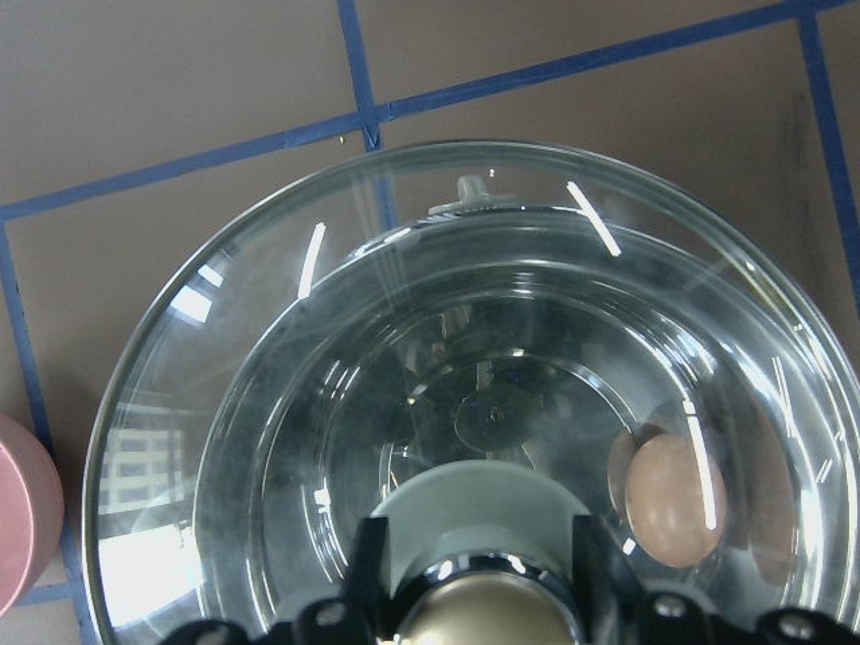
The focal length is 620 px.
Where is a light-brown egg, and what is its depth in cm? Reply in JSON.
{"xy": [676, 507], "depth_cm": 25.9}
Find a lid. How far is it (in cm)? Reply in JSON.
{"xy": [554, 316], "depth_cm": 27.0}
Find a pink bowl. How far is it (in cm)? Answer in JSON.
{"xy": [31, 493], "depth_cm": 33.3}
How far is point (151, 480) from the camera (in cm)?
21.2
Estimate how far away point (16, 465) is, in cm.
33.2
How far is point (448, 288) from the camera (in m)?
0.26
